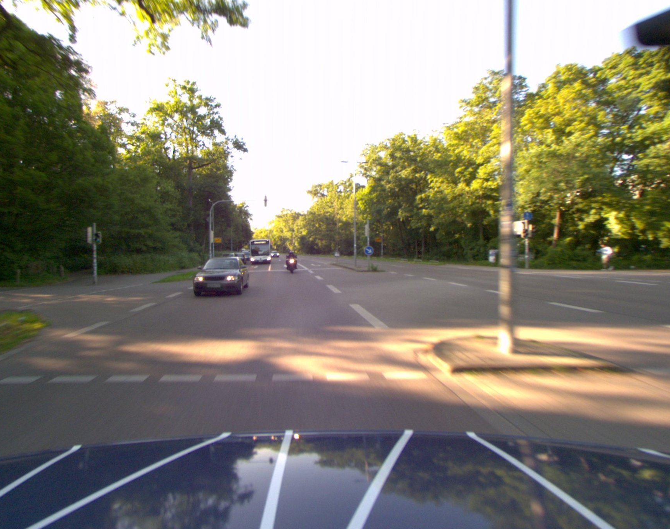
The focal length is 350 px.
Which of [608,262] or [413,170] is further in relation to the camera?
[413,170]

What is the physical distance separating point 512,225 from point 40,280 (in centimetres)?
2252

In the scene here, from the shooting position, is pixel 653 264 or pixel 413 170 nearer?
pixel 653 264

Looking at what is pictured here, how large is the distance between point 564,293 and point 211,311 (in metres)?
12.0

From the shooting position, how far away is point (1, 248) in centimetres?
1660

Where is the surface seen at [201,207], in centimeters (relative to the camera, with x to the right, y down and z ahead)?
(-1731, -735, 4338)

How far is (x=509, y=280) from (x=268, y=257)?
1513 inches

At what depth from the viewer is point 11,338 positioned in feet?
20.1

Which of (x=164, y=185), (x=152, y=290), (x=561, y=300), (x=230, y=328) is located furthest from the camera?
(x=164, y=185)

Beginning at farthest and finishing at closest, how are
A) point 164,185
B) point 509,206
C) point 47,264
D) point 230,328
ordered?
point 164,185
point 47,264
point 230,328
point 509,206

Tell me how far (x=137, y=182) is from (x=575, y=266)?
31655 millimetres

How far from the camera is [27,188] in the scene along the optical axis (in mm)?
14667

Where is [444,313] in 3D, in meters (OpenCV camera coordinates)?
(2.71, 1.23, 9.49)

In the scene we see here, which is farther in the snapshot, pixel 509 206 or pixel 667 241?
pixel 667 241

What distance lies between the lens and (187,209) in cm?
4267

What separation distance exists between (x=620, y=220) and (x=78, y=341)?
32170 mm

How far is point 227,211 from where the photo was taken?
48.9 m

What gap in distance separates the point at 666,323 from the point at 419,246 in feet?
139

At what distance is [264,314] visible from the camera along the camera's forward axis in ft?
30.0

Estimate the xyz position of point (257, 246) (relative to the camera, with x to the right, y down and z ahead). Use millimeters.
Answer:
(-9986, -2233, 43306)

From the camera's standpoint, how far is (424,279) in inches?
769

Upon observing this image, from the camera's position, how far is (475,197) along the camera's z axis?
35.7 meters

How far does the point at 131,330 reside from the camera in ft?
23.9
